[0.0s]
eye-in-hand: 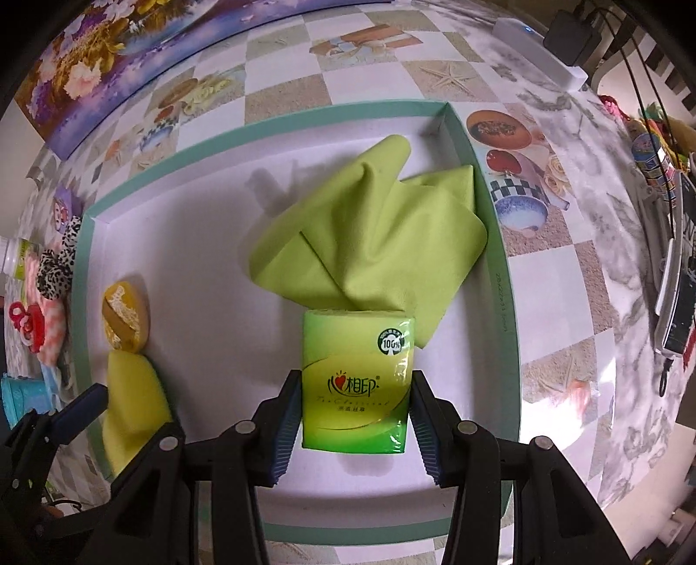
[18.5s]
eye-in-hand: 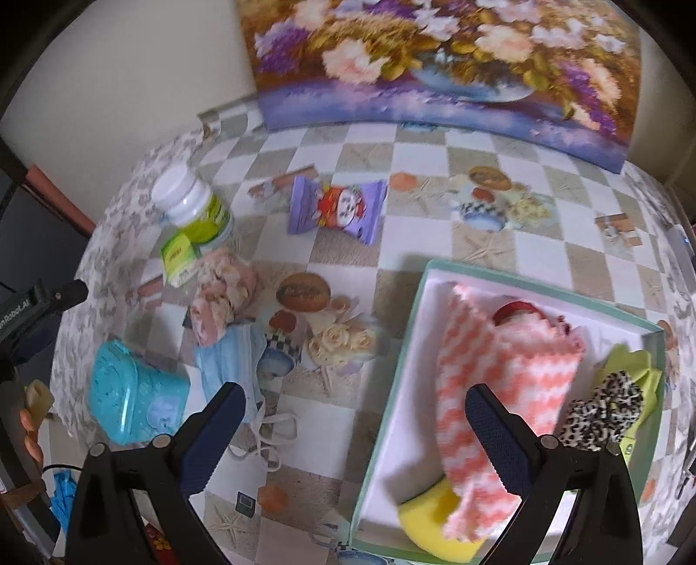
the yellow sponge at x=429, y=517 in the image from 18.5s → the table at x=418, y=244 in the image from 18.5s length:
225mm.
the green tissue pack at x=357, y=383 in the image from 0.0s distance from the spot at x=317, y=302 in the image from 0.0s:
49mm.
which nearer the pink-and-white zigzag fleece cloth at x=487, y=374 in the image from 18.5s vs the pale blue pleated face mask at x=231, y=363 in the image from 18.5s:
The pink-and-white zigzag fleece cloth.
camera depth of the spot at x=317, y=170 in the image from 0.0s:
141mm.
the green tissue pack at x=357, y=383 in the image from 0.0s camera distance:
104mm.
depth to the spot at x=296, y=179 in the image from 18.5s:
248mm.
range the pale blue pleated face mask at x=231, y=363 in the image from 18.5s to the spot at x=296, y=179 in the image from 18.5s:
189mm.
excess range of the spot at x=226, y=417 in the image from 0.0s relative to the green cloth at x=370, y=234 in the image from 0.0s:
28mm.
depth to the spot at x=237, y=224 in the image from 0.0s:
143mm.
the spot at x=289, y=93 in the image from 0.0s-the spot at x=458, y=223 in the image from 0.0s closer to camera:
The spot at x=458, y=223 in the image from 0.0s.
